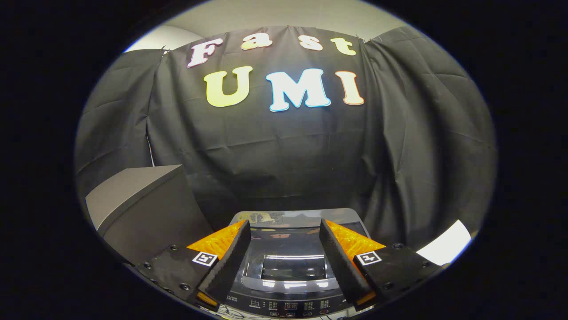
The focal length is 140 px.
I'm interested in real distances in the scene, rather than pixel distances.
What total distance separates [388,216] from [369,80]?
105.2 cm

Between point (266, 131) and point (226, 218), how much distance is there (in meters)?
0.756

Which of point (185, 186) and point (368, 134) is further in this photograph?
point (368, 134)

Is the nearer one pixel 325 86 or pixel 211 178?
pixel 325 86

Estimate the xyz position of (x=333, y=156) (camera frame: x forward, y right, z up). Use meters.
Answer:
(0.837, 0.272, 0.048)

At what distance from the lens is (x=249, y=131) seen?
0.786 meters

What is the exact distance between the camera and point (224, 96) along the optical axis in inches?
28.22

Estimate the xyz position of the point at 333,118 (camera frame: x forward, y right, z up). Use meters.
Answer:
(0.775, 0.267, 0.304)

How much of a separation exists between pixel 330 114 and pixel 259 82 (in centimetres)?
48.2

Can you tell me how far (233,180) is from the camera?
0.853m

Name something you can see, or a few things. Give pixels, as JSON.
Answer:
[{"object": "dark top-loading washing machine", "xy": [288, 284]}, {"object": "control panel", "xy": [288, 306]}, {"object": "grey box-like cabinet", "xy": [142, 209]}]

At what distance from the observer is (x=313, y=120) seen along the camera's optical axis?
776mm

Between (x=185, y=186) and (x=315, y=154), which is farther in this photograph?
(x=315, y=154)

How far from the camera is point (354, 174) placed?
0.879 m

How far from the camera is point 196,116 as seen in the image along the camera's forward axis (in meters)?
0.707

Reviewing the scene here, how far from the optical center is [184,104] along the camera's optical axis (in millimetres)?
651

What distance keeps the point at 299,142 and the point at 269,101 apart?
0.328 metres

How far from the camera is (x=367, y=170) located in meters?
0.862
